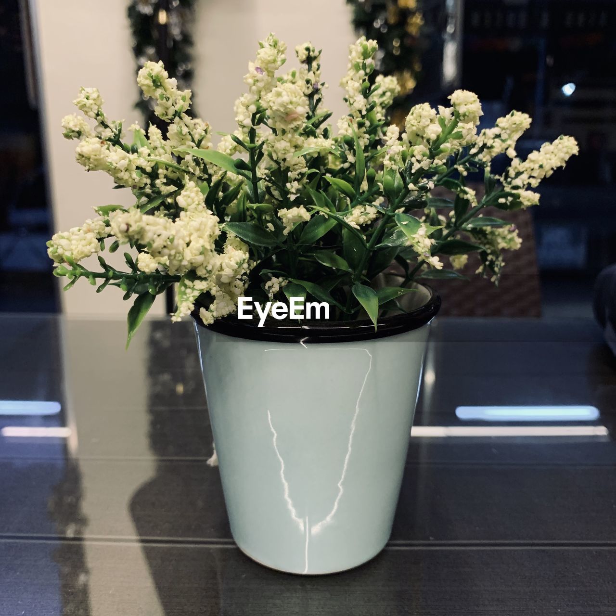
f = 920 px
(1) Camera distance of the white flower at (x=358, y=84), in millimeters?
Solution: 380 mm.
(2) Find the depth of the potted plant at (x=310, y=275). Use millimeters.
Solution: 388 mm.
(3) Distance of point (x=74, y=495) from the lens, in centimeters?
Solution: 45.0 cm.
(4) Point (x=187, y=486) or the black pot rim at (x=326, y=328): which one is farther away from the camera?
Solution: Point (x=187, y=486).
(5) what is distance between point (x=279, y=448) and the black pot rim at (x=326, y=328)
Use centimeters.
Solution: 5.8 cm.
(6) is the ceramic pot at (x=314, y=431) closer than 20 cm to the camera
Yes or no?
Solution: No.
